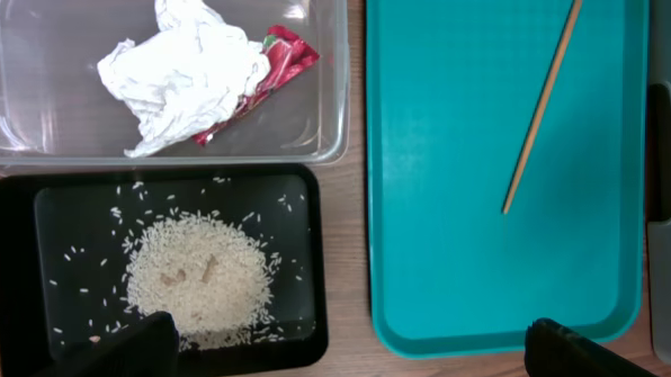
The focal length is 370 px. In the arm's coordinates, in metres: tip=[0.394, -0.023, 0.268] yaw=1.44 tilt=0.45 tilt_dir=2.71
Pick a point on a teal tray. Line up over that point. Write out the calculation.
Teal tray: at (479, 270)
Going straight down, the gripper lands at: (313, 229)
Error right in the image ≈ 0.175 m
Error up in the image ≈ -0.046 m
Image right, in the arm's axes = (cos(yaw), sin(yaw)) = (cos(1.44), sin(1.44)) = (0.130, 0.991)
Image up, in the arm's axes = (-sin(yaw), cos(yaw)) = (-0.991, 0.130)
Move = error right · image right + error up · image up = 0.175 · (0.130, 0.991) + (-0.046) · (-0.991, 0.130) = (0.068, 0.167) m
Goal = tip + move = (0.394, -0.023) + (0.068, 0.167) = (0.462, 0.144) m
Distance to move = √(0.068² + 0.167²) = 0.180 m
Already lined up (within 0.02 m)? 0.180 ≥ 0.02, so no
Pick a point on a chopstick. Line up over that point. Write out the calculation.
Chopstick: at (526, 155)
Going straight down, the gripper lands at: (313, 229)
Error right in the image ≈ 0.223 m
Error up in the image ≈ 0.077 m
Image right, in the arm's axes = (cos(yaw), sin(yaw)) = (cos(1.44), sin(1.44)) = (0.130, 0.991)
Image up, in the arm's axes = (-sin(yaw), cos(yaw)) = (-0.991, 0.130)
Move = error right · image right + error up · image up = 0.223 · (0.130, 0.991) + 0.077 · (-0.991, 0.130) = (-0.047, 0.231) m
Goal = tip + move = (0.394, -0.023) + (-0.047, 0.231) = (0.347, 0.208) m
Distance to move = √((-0.047)² + 0.231²) = 0.236 m
Already lined up (within 0.02 m)? 0.236 ≥ 0.02, so no
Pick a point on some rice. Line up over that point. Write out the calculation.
Rice: at (211, 290)
Going straight down, the gripper lands at: (313, 229)
Error right in the image ≈ -0.098 m
Error up in the image ≈ -0.060 m
Image right, in the arm's axes = (cos(yaw), sin(yaw)) = (cos(1.44), sin(1.44)) = (0.130, 0.991)
Image up, in the arm's axes = (-sin(yaw), cos(yaw)) = (-0.991, 0.130)
Move = error right · image right + error up · image up = -0.098 · (0.130, 0.991) + (-0.060) · (-0.991, 0.130) = (0.047, -0.105) m
Goal = tip + move = (0.394, -0.023) + (0.047, -0.105) = (0.441, -0.128) m
Distance to move = √(0.047² + (-0.105)²) = 0.115 m
Already lined up (within 0.02 m)? 0.115 ≥ 0.02, so no
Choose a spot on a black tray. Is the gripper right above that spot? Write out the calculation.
Black tray: at (51, 208)
Going straight down, the gripper lands at: (313, 229)
Error right in the image ≈ -0.240 m
Error up in the image ≈ 0.019 m
Image right, in the arm's axes = (cos(yaw), sin(yaw)) = (cos(1.44), sin(1.44)) = (0.130, 0.991)
Image up, in the arm's axes = (-sin(yaw), cos(yaw)) = (-0.991, 0.130)
Move = error right · image right + error up · image up = -0.240 · (0.130, 0.991) + 0.019 · (-0.991, 0.130) = (-0.050, -0.235) m
Goal = tip + move = (0.394, -0.023) + (-0.050, -0.235) = (0.344, -0.258) m
Distance to move = √((-0.050)² + (-0.235)²) = 0.240 m
Lined up (within 0.02 m)? 0.240 ≥ 0.02, so no
